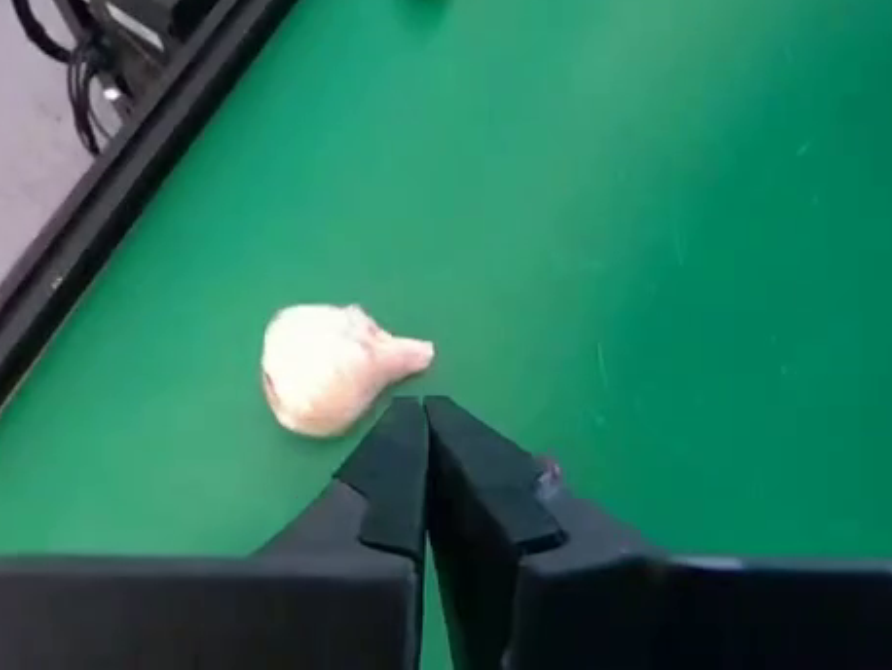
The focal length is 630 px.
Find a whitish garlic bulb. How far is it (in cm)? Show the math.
Pixel: (332, 359)
Endpoints: (296, 306), (371, 403)
Apparent span = sqrt((371 - 296)^2 + (403 - 306)^2) = 123 px
True span ≈ 4.4 cm
Distance = focal length * true span / apparent span = 630 * 4.4 / 123 = 22.5 cm
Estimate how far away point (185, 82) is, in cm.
26.5
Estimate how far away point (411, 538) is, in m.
0.06
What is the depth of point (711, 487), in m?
0.24
